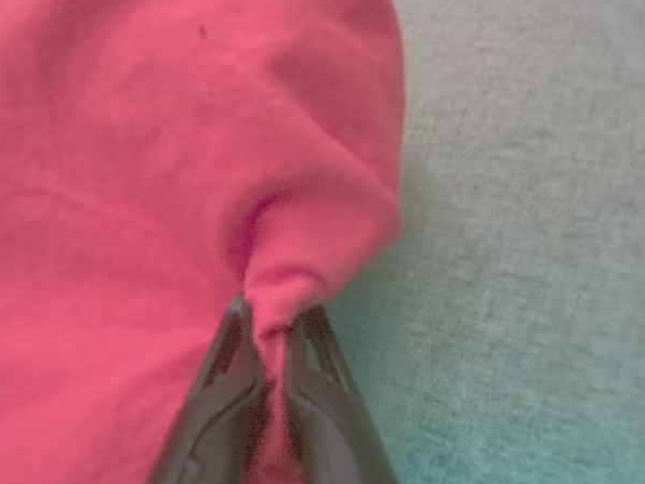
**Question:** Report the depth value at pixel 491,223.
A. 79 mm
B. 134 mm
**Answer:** B

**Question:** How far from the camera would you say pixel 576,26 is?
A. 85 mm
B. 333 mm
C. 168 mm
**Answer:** C

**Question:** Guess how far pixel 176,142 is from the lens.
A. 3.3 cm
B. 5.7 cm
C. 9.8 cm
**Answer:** C

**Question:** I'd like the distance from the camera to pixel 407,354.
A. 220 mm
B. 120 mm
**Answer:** B

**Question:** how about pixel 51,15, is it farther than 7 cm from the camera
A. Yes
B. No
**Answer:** A

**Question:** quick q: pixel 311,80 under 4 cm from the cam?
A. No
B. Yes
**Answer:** A

